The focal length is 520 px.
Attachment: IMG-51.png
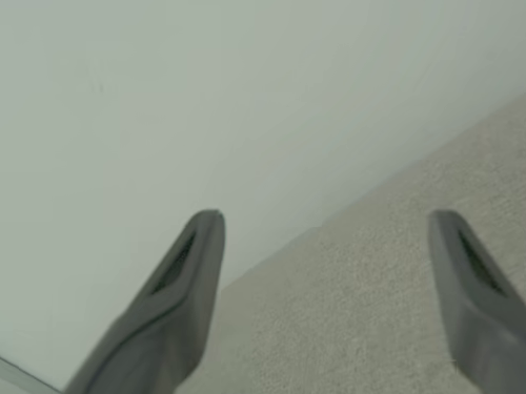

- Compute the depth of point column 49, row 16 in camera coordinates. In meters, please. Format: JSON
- {"value_m": 0.63}
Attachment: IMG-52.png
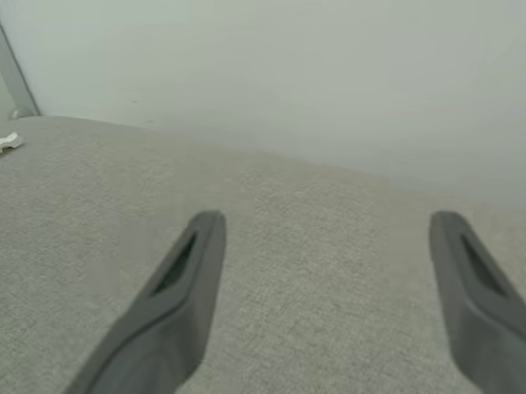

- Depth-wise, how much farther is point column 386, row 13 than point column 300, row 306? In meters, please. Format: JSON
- {"value_m": 0.21}
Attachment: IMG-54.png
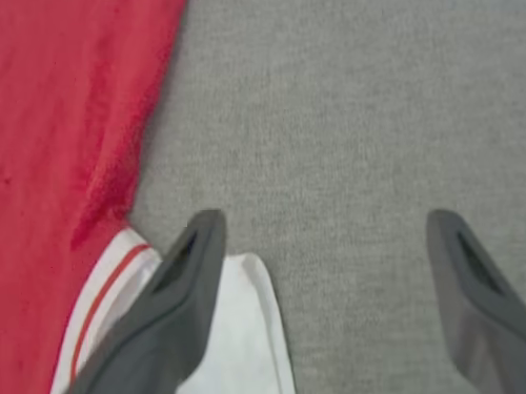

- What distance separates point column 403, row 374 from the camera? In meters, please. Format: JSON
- {"value_m": 0.17}
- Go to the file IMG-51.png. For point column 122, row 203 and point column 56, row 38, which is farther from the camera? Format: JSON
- {"value": "point column 122, row 203"}
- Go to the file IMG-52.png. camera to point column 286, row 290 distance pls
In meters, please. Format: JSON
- {"value_m": 0.27}
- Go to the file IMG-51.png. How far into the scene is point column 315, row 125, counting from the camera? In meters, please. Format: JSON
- {"value_m": 0.63}
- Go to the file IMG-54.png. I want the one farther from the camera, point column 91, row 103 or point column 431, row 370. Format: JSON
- {"value": "point column 91, row 103"}
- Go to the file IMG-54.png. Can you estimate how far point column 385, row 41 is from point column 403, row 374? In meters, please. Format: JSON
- {"value_m": 0.14}
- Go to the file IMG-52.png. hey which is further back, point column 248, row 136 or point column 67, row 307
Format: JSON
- {"value": "point column 248, row 136"}
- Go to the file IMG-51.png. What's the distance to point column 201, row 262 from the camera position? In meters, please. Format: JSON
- {"value_m": 0.10}
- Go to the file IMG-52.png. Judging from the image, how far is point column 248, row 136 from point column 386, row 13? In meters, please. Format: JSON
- {"value_m": 0.25}
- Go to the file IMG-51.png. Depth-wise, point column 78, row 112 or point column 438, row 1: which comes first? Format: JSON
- {"value": "point column 438, row 1"}
